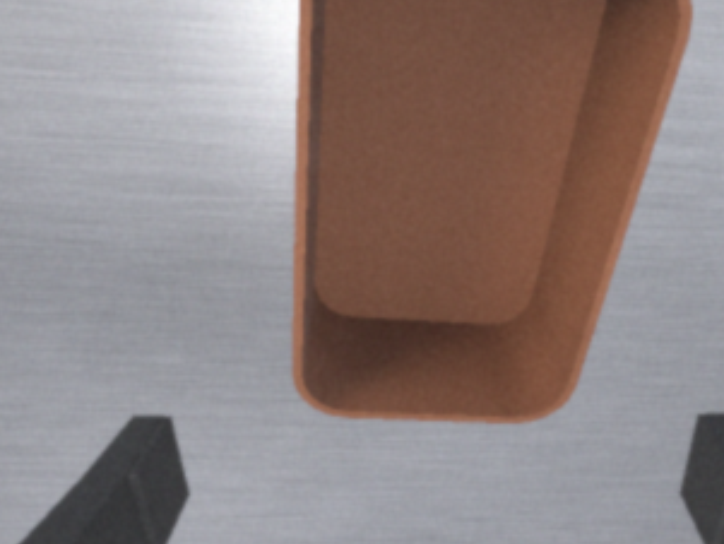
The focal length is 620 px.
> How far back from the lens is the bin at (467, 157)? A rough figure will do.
29 cm
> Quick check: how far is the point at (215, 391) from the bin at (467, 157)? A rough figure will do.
20 cm
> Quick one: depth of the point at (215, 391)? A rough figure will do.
37 cm
